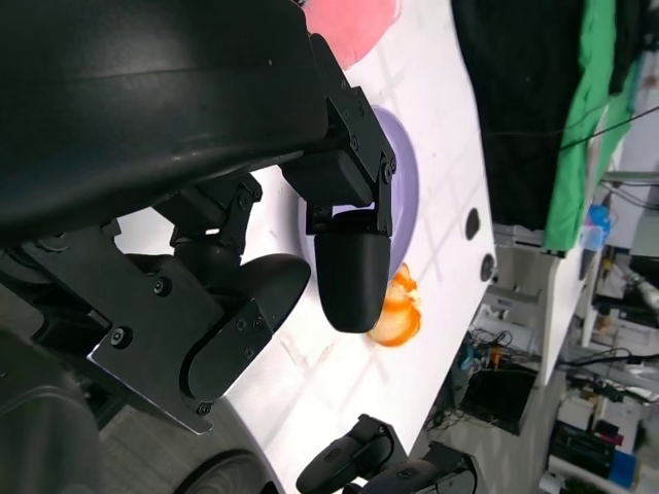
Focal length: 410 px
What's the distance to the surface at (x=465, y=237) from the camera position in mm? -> Approx. 704 mm.
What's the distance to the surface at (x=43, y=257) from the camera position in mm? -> Approx. 63 mm.
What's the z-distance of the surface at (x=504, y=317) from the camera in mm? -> Approx. 2696 mm.
